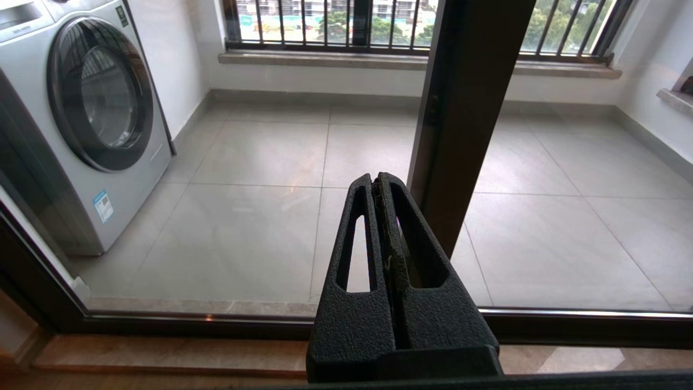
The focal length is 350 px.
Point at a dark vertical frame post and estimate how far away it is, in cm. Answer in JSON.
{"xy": [472, 64], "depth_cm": 50.1}
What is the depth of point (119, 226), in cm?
129.0
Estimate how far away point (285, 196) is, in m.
1.550
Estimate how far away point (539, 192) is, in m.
1.603
